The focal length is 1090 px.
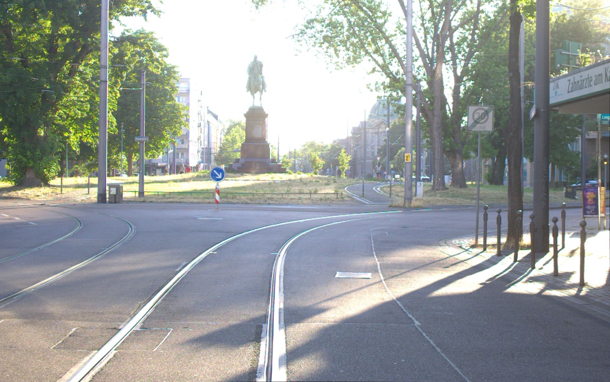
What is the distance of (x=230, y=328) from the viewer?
10949 mm

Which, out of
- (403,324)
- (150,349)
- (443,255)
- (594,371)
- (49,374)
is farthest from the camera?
(443,255)

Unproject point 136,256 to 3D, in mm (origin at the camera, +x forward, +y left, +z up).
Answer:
(19956, 3044, -1253)

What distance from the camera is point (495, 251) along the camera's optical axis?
74.5ft

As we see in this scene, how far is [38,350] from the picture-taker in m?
9.54

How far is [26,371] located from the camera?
27.6 ft

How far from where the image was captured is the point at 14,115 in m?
63.3

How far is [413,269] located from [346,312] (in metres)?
6.10

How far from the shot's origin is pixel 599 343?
1047 cm

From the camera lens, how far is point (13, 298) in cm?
1314

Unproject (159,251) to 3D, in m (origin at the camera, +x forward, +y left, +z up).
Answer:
(20.59, 2.72, -1.21)

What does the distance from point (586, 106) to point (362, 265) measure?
40.0ft

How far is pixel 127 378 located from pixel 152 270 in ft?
29.0

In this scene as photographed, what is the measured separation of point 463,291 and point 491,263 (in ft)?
18.3

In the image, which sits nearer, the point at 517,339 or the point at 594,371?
the point at 594,371

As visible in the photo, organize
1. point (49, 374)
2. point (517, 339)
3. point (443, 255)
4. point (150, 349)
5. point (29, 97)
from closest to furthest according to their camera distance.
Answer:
point (49, 374) < point (150, 349) < point (517, 339) < point (443, 255) < point (29, 97)

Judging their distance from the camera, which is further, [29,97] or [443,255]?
[29,97]

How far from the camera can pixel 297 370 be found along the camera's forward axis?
8677mm

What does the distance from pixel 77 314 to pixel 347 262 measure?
838 cm

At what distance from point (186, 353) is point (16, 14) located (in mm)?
50560

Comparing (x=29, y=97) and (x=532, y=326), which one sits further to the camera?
(x=29, y=97)

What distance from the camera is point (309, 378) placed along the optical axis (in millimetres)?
8292

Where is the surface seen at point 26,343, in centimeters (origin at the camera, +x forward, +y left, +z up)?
(983, 250, -139)
